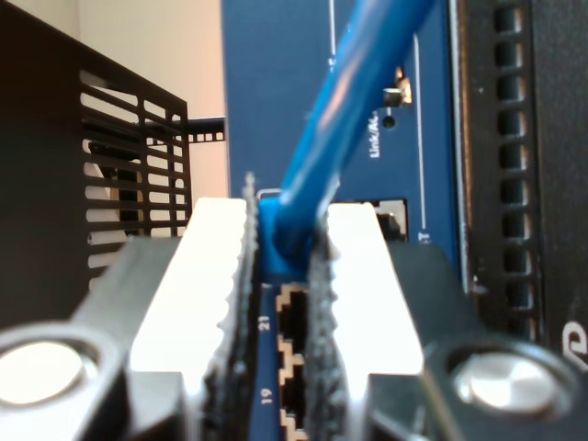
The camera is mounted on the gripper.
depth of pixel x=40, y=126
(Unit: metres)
Close to 0.324 metres.
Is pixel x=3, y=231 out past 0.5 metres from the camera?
No.
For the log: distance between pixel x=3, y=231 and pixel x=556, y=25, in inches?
It comes to 11.1 inches.
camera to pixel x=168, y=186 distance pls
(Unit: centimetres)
Close to 52.2 centimetres.
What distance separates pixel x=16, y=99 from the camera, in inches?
Estimated at 12.0 inches.
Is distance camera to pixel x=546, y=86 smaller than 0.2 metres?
Yes.
